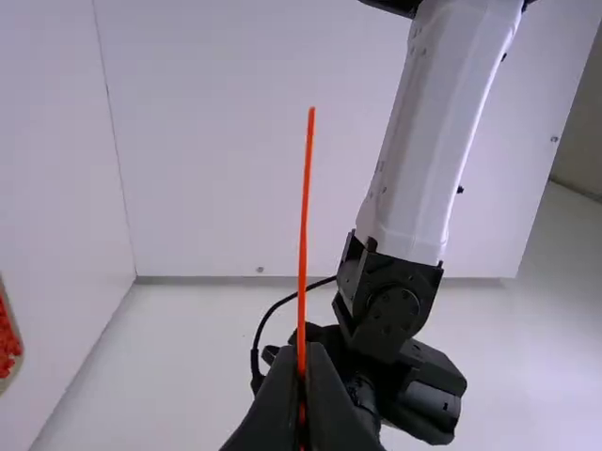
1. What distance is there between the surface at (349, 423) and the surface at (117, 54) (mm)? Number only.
815
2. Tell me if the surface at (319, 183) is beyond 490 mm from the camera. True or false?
True
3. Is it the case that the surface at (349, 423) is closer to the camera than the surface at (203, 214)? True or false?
True
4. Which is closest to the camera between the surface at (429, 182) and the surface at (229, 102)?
surface at (429, 182)
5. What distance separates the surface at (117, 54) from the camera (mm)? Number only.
693
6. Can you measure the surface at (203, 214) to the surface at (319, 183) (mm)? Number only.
275
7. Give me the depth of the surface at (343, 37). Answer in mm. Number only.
713
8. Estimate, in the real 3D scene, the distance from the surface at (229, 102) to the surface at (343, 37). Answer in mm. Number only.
260
